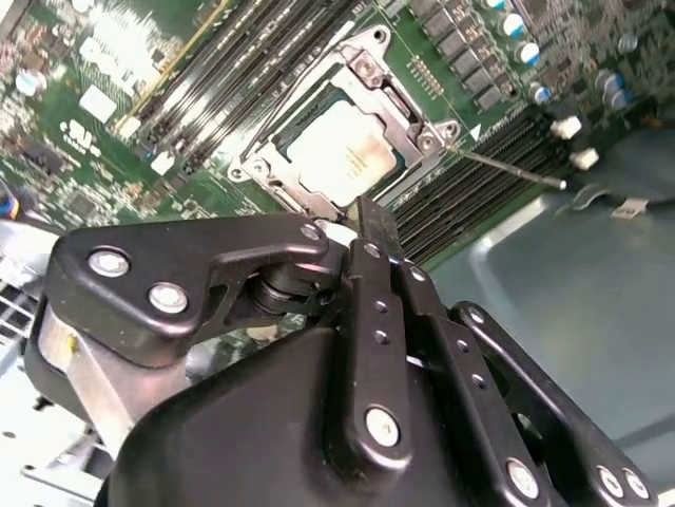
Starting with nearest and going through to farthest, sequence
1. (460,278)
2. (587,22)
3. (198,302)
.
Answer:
(198,302)
(587,22)
(460,278)

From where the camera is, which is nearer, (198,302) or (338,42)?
(198,302)

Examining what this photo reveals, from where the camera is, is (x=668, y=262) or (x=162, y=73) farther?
(x=162, y=73)

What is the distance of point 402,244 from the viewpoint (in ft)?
0.781

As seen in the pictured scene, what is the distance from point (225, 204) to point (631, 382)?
7.60 inches

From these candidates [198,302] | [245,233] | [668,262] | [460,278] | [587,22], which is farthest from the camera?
[460,278]

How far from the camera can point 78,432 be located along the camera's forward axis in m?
0.195

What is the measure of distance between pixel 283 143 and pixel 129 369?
5.92 inches

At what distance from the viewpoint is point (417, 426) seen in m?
0.074

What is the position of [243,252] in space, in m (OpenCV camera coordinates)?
(-0.020, 0.000, 0.092)

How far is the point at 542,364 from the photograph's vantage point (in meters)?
0.168

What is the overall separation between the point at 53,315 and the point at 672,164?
0.229 m

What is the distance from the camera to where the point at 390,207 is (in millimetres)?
226

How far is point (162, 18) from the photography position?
0.176m

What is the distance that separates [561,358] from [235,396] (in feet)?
0.483

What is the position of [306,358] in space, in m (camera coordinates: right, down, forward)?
(-0.005, 0.020, 0.078)

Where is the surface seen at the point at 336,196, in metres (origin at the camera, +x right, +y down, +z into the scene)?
(0.001, -0.028, 0.214)

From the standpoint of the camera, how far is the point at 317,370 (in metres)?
0.077

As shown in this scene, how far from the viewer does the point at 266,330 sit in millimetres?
266

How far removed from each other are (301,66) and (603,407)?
17.9 cm

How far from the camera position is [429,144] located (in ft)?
0.668

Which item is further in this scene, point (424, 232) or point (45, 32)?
point (424, 232)
